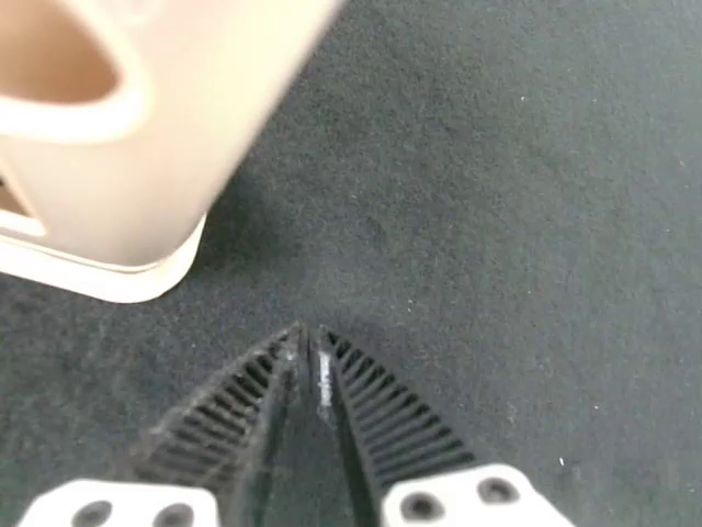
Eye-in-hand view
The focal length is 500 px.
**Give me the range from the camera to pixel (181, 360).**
0.127 metres

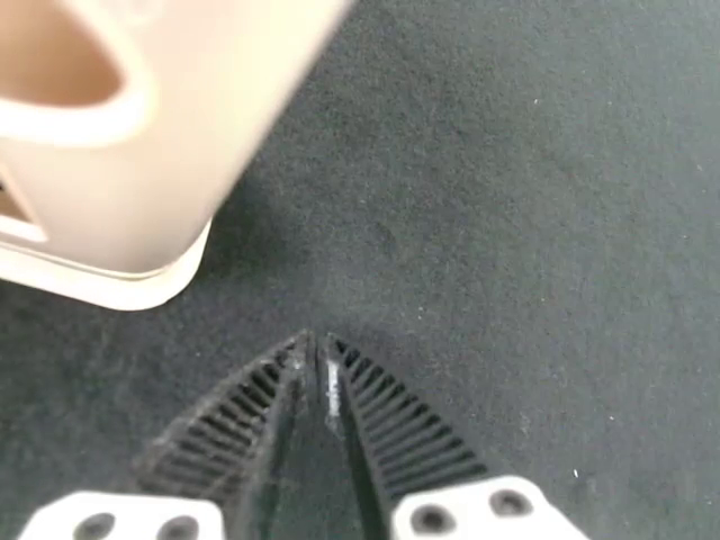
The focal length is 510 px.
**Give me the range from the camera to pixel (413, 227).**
0.161 metres

